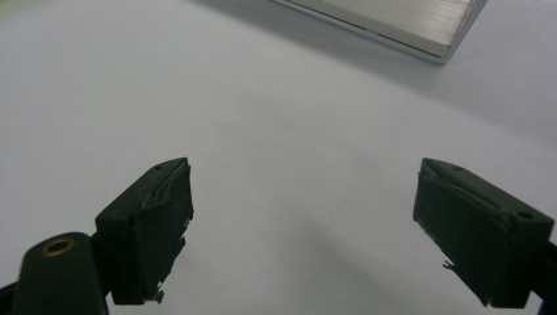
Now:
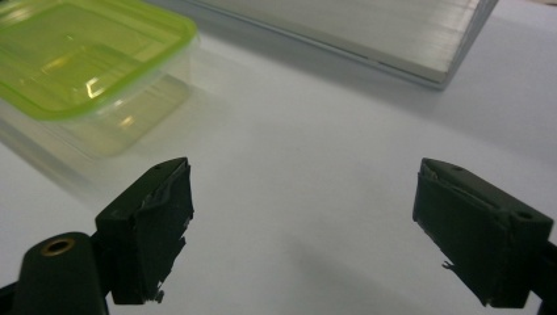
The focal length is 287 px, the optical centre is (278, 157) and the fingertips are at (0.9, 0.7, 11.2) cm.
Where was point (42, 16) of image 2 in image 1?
out of view
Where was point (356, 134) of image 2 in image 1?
[353, 112]
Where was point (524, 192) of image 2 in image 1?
[526, 175]
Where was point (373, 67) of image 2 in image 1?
[371, 39]
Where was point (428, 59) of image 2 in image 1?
[430, 31]
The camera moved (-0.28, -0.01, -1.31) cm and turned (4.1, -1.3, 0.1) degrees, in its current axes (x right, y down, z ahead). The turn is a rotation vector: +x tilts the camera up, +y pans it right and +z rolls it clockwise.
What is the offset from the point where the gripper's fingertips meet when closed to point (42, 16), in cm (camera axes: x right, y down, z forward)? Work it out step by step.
Same point in image 1: out of view, so can't triangulate
Estimated depth ≈ 21.9 cm
Right of the camera ≈ -18.1 cm
Down from the camera ≈ -10.9 cm
Offset = (right, down, depth) − fingertips = (-18.1, -10.9, 21.9) − (0.9, 0.7, 11.2) = (-19.0, -11.6, 10.7) cm
If I closed now, would that point be between the fingertips? no
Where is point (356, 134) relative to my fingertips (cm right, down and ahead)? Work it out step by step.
Same point in image 1: (353, 112)
Lens distortion: small
Without the rotation = (353, 112) rotated by (-4.1, 1.3, -0.1) degrees = (359, 132)
Shift in x = 359 − 356 = 3 px, too small to triangulate
Estimated depth ≈ 19.7 cm
Right of the camera = (x − centre x) × depth / focal length = (356 − 278) × 19.7 / 287 = 5.4 cm
Down from the camera = (y − centre y) × depth / focal length = (134 − 157) × 19.7 / 287 = -1.6 cm
Offset = (right, down, depth) − fingertips = (5.4, -1.6, 19.7) − (0.9, 0.7, 11.2) = (4.5, -2.3, 8.5) cm
If I closed now, would that point be between the fingertips? no
